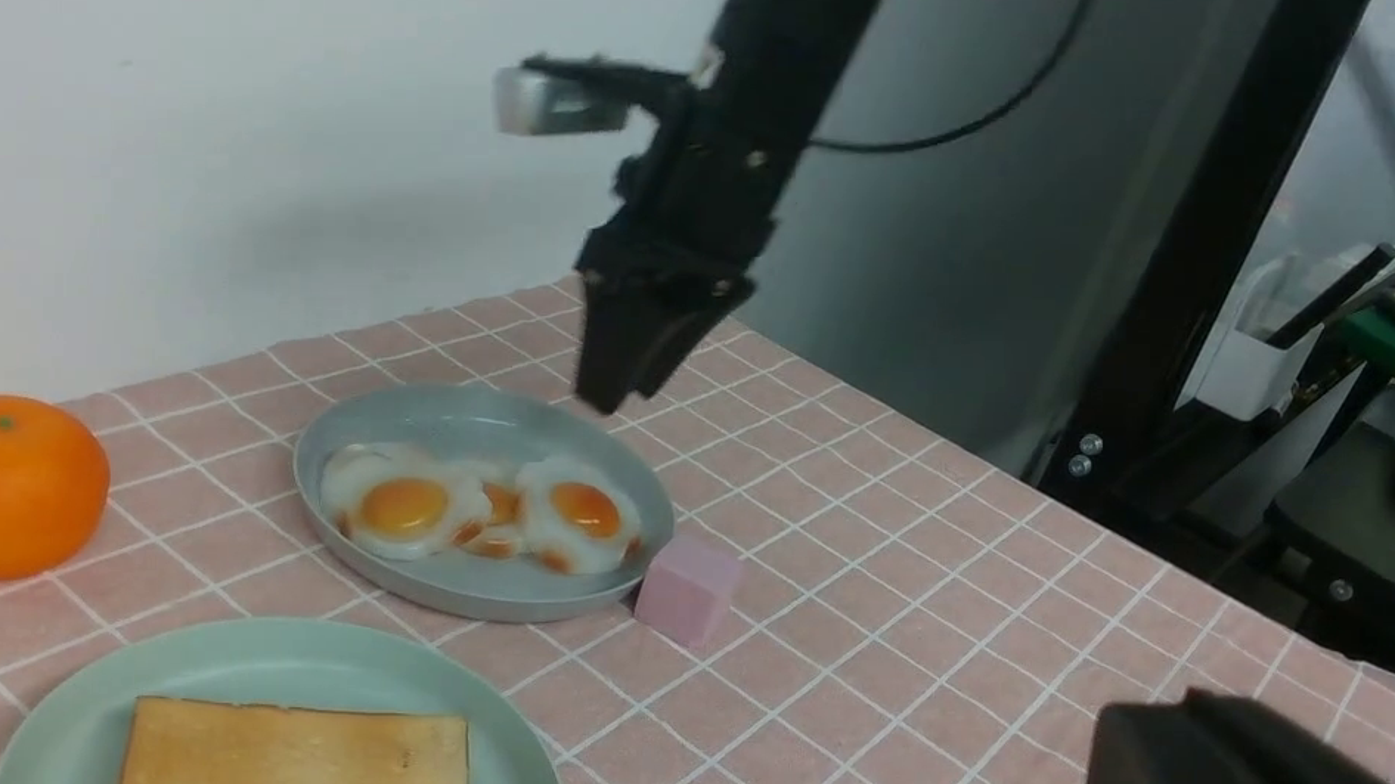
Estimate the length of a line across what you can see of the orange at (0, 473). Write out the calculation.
Real span ≈ 7.2 cm
Edge pixels: (0, 396), (0, 579)
Span in the image = 579 − 396 = 183 px
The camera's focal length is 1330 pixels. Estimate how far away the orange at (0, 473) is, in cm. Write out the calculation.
Depth = focal length × real span ÷ span in the image = 1330 × 7.2 ÷ 183 = 52.3 cm
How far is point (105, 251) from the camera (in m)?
0.623
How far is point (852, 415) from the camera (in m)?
0.987
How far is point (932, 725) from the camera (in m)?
0.668
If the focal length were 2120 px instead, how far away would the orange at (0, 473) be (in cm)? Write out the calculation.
Depth = focal length × real span ÷ span in the image = 2120 × 7.2 ÷ 183 = 83.4 cm
